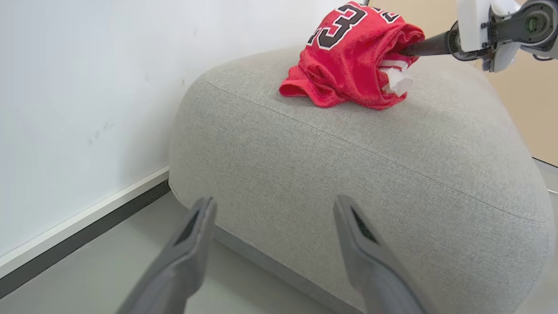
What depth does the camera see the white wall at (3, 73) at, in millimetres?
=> ~317 millimetres
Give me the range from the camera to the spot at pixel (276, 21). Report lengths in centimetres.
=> ~81.4 centimetres
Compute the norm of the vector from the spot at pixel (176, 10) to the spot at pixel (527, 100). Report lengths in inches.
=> ~61.4 inches
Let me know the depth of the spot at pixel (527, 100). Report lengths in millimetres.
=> ~1355 millimetres
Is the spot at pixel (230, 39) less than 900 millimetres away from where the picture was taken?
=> yes
